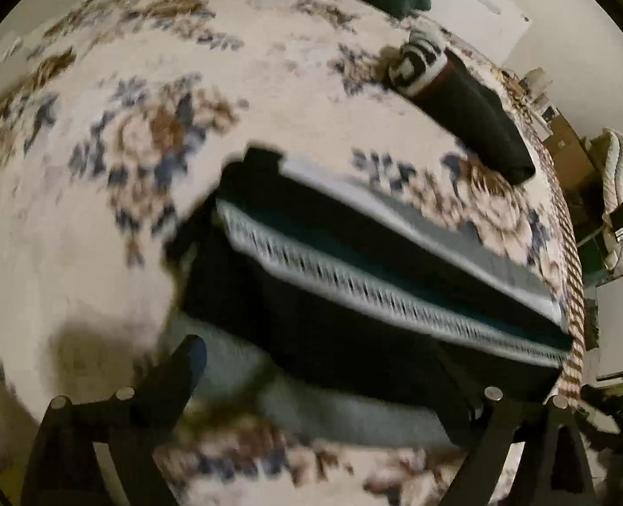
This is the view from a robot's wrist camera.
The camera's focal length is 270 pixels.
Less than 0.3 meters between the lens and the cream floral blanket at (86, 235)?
yes
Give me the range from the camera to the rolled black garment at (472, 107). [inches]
12.5 inches
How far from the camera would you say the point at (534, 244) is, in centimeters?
32.9 centimeters
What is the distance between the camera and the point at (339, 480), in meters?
0.180 meters
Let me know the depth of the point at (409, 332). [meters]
0.199 meters
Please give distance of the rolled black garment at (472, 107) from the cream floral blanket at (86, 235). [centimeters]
51.2 centimeters
